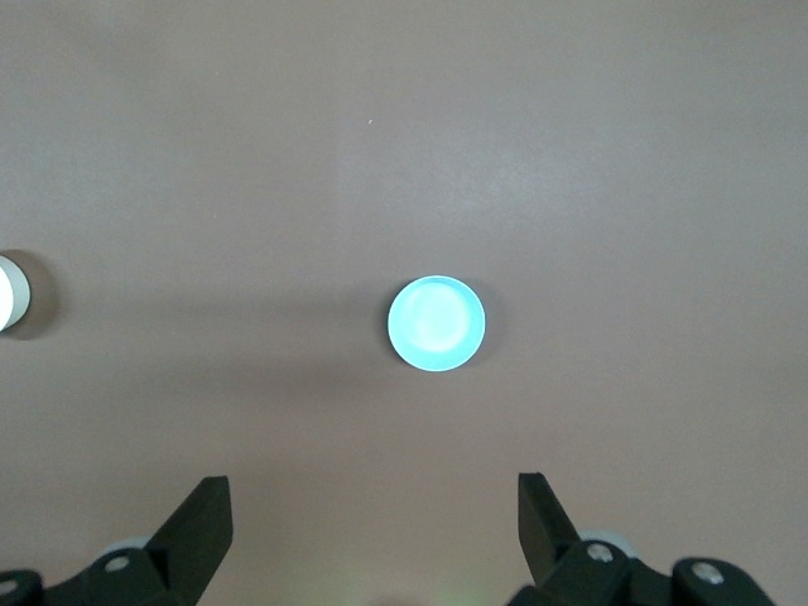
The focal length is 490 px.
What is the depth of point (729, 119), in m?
0.598
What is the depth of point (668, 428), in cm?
65.9
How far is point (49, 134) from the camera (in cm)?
60.6
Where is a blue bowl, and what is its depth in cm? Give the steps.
Position in the image: (436, 321)
Edge pixels: (388, 323), (484, 323)
Apparent size = 484 - 388 = 96 px
Real size ~ 12.0 cm
Depth = focal length * real size / apparent size = 490 * 12.0 / 96 = 61.2 cm
